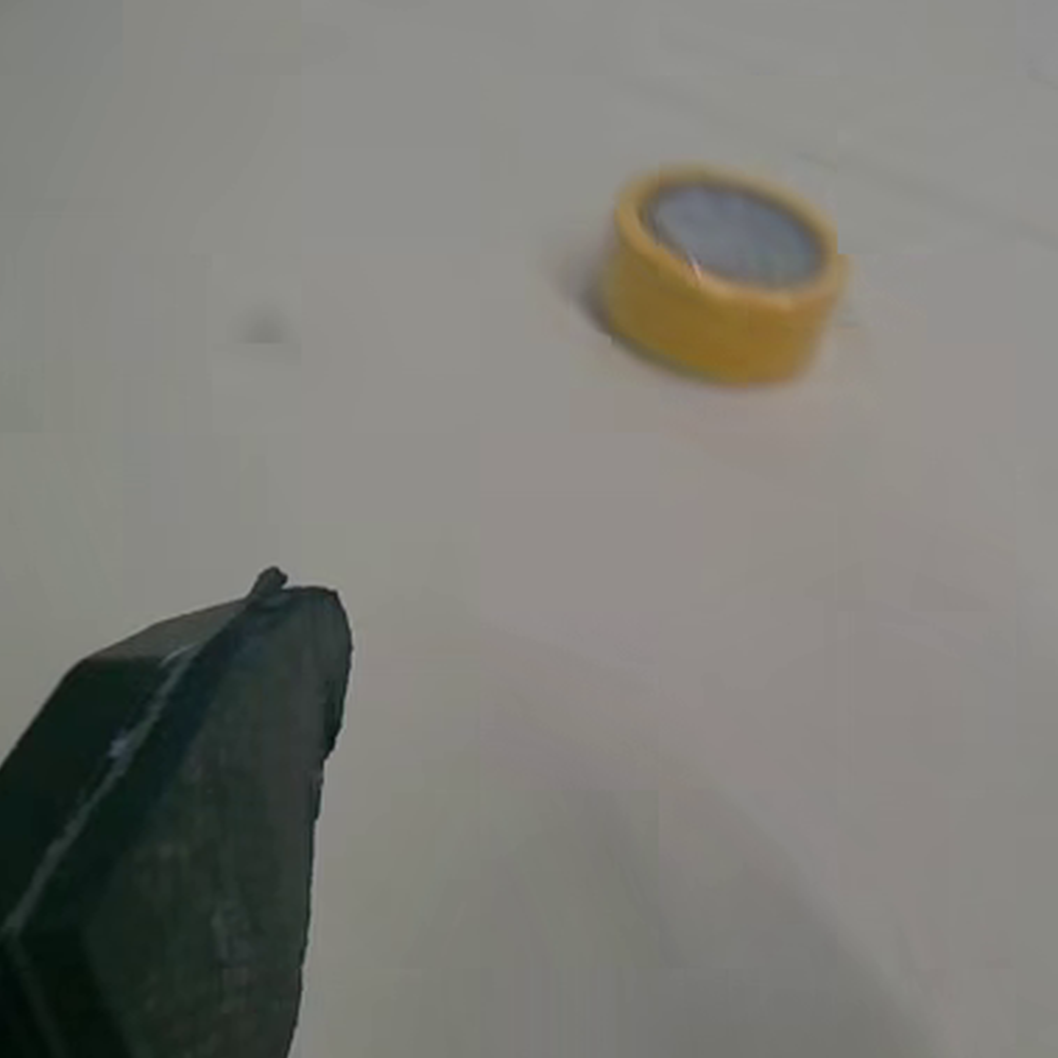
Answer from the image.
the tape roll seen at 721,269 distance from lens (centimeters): 20.6
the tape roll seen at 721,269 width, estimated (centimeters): 4.3
